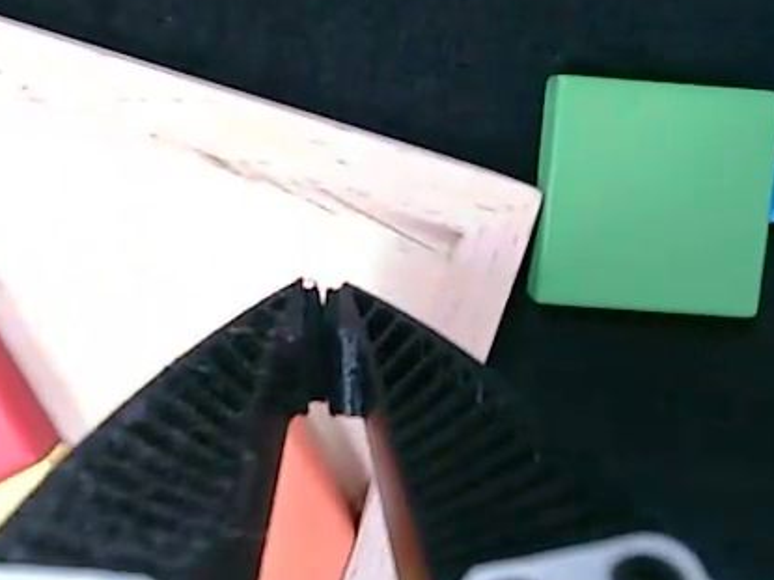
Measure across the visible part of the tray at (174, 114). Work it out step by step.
Physical size ≈ 6.3 cm
Edge pixels: (59, 433), (172, 73)
Size in the image = √((172 - 59)² + (433 - 73)²) = 377 px
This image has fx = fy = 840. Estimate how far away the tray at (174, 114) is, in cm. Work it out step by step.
Distance from the camera = focal length × physical size / size in the image = 840 × 6.3 / 377 = 14.0 cm
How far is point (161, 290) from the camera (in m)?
0.138
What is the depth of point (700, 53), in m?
0.138
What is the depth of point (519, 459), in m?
0.095
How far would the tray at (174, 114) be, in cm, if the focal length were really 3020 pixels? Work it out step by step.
Distance from the camera = focal length × physical size / size in the image = 3020 × 6.3 / 377 = 50.5 cm
